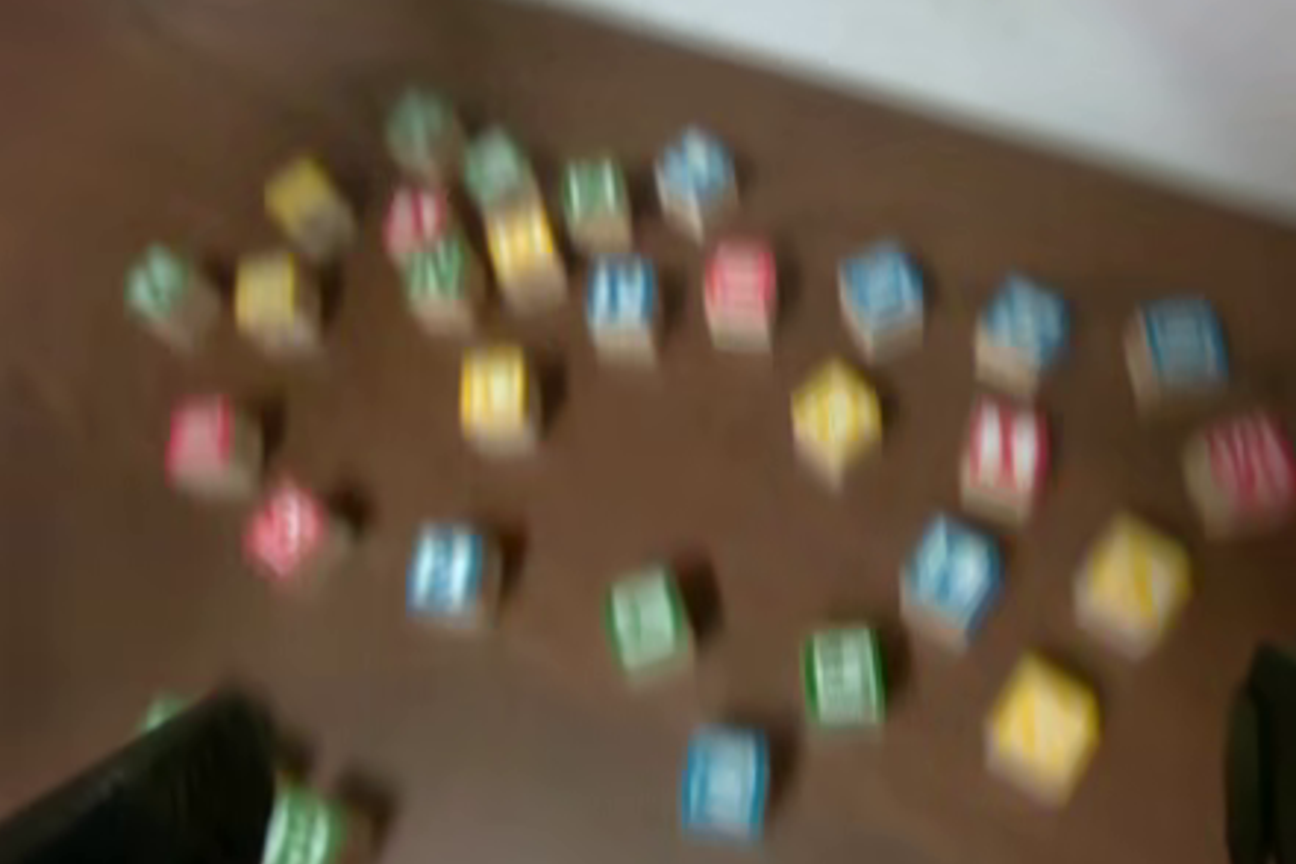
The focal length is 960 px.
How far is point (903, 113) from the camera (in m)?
0.527
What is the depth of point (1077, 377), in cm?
45.2
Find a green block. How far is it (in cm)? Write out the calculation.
Pixel: (841, 668)
Edge pixels: (843, 627), (843, 727)
Apparent size = 727 − 627 = 100 px
True size ≈ 3.8 cm
Depth = focal length × true size ÷ apparent size = 960 × 3.8 ÷ 100 = 36.5 cm
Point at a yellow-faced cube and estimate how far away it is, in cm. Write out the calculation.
Pixel: (1044, 718)
Edge pixels: (998, 705), (1090, 756)
Apparent size = √((1090 − 998)² + (756 − 705)²) = 105 px
True size ≈ 3.8 cm
Depth = focal length × true size ÷ apparent size = 960 × 3.8 ÷ 105 = 34.7 cm
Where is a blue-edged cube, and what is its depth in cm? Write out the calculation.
Pixel: (724, 768)
Edge pixels: (682, 776), (767, 788)
Apparent size = √((767 − 682)² + (788 − 776)²) = 86 px
True size ≈ 3.3 cm
Depth = focal length × true size ÷ apparent size = 960 × 3.3 ÷ 86 = 36.8 cm
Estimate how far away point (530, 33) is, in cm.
58.4
